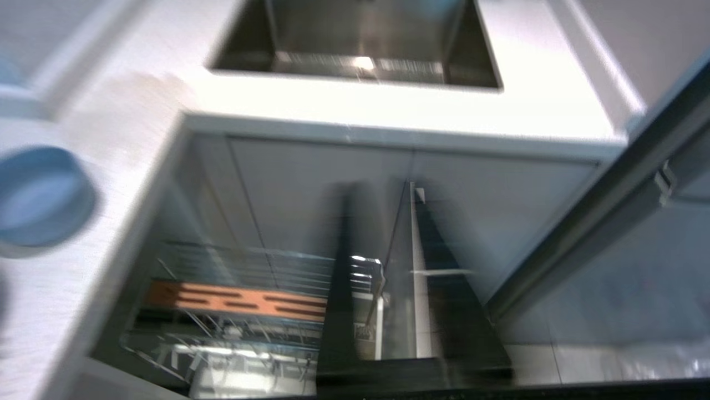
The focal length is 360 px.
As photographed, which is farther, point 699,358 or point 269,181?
point 699,358

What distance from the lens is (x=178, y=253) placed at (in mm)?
726

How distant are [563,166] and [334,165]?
401 millimetres

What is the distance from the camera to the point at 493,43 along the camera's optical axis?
2.317ft

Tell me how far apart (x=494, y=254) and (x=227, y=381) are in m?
0.73

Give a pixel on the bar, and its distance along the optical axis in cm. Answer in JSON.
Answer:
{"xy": [238, 297], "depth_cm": 65.2}

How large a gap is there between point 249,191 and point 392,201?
287 millimetres

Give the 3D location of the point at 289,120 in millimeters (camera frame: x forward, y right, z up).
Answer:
(544, -96, 127)

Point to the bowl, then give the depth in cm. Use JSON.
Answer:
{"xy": [38, 198], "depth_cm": 39.7}

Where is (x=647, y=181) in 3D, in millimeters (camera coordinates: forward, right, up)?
(559, 465, 37)

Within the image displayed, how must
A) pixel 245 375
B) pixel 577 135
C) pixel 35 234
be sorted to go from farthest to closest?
pixel 245 375 > pixel 577 135 > pixel 35 234

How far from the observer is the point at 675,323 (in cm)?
91.8

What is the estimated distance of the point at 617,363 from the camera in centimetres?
111.4

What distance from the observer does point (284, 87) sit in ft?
1.93

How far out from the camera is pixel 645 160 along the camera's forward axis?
22.16 inches

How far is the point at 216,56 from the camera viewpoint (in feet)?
2.16

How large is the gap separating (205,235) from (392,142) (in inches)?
16.58

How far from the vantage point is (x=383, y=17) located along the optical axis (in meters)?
0.94

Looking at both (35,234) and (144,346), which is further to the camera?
(144,346)

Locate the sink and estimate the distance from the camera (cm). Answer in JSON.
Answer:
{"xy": [360, 44], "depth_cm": 100.0}
